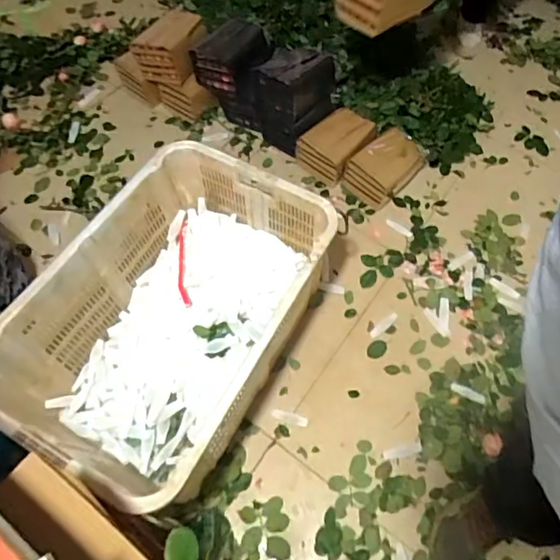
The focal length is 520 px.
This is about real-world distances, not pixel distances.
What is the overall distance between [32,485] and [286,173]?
1.187 metres

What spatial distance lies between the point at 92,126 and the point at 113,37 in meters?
0.471

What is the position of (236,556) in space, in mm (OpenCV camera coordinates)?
(-79, 554, 1203)

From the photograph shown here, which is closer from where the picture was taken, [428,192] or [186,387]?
[186,387]

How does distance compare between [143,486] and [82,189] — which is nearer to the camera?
[143,486]

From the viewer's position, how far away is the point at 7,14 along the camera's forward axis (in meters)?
2.155

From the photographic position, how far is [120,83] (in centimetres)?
189.6

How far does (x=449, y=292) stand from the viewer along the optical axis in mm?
1432

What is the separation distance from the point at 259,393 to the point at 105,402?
0.354 meters

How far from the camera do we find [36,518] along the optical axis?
698 millimetres

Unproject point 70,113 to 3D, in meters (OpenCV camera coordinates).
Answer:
(-0.743, -0.606, 1.863)

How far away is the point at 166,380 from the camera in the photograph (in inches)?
51.42

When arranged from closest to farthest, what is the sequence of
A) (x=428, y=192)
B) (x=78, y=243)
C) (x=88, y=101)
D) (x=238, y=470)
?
(x=78, y=243) → (x=238, y=470) → (x=428, y=192) → (x=88, y=101)

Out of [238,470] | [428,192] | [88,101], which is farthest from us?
[88,101]

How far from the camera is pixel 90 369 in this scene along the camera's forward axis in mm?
1359

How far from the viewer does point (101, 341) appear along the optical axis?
137.0cm

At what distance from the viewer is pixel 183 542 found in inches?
19.36

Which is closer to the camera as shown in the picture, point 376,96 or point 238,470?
point 238,470

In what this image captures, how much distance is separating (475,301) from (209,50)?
110.6cm

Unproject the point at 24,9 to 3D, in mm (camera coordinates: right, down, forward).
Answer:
(-1096, -1173, 2184)

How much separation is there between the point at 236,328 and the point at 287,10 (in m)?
1.147

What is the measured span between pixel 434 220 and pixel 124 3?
1698 millimetres

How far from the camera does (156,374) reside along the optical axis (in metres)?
1.315
